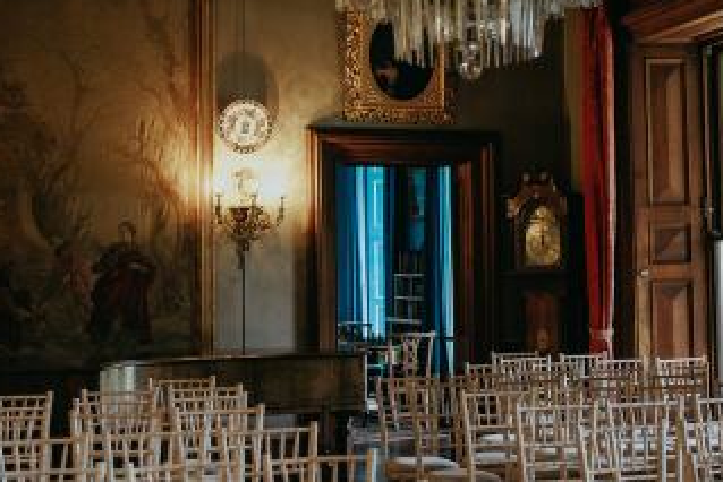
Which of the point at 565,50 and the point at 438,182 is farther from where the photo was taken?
the point at 438,182

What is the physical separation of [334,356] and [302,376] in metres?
0.27

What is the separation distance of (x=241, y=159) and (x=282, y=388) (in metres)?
2.62

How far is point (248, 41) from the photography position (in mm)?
11062

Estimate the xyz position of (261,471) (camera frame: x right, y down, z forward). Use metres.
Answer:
(-0.35, 0.81, 4.52)

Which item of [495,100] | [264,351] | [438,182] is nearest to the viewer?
[264,351]

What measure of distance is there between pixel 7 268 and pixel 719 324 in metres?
5.78

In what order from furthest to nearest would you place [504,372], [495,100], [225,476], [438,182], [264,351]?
[438,182] → [495,100] → [264,351] → [504,372] → [225,476]

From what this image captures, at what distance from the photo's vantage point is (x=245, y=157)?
1099cm

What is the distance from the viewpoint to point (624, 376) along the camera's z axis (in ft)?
25.7

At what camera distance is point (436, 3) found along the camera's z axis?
236 inches

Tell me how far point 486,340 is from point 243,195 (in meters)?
2.60

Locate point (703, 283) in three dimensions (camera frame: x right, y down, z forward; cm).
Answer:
(276, 35, 1035)

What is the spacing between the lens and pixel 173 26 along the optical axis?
35.7 ft

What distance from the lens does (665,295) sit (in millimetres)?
10320

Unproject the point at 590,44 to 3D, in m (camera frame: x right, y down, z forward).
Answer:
(1.89, -1.63, 10.50)

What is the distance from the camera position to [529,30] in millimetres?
6121

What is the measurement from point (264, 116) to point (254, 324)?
5.85ft

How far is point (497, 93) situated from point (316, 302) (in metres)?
2.57

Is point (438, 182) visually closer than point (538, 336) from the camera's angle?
No

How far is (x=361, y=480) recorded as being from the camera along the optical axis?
390 inches

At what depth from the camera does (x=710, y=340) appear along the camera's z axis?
10346mm
